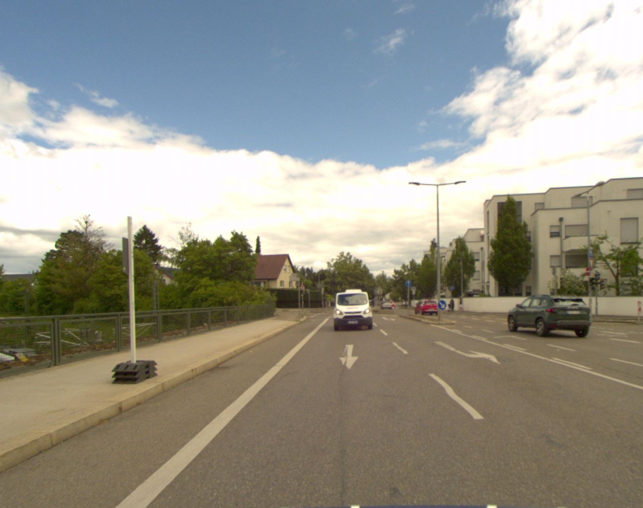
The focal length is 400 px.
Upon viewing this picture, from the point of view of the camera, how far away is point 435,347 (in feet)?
42.1

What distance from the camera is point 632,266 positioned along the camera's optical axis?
29.5 meters

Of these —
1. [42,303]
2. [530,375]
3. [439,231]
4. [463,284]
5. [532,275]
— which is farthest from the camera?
[42,303]

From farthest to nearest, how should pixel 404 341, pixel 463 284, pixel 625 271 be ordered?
pixel 463 284 > pixel 625 271 > pixel 404 341

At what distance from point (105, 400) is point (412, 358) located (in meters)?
7.20

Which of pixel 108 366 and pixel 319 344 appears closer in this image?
pixel 108 366

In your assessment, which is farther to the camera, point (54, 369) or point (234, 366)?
point (234, 366)

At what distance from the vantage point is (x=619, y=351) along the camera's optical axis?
11481mm

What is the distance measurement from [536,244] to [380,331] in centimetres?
2736

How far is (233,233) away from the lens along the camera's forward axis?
45.0m

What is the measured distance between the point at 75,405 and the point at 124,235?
9.71 feet

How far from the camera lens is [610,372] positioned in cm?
794

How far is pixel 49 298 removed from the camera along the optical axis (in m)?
76.3

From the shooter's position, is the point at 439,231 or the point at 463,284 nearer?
the point at 439,231

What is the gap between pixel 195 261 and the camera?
143 feet

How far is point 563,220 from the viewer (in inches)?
1464

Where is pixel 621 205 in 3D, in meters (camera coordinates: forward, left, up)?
(33.95, -26.26, 4.17)

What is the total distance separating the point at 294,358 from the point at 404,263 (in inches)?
2695

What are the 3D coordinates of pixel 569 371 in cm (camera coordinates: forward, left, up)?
(811, -540, -254)

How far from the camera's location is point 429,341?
14.8 metres

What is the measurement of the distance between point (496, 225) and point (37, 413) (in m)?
42.7

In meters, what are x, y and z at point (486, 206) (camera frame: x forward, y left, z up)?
(48.49, -20.15, 5.61)

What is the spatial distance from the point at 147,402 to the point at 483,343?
430 inches
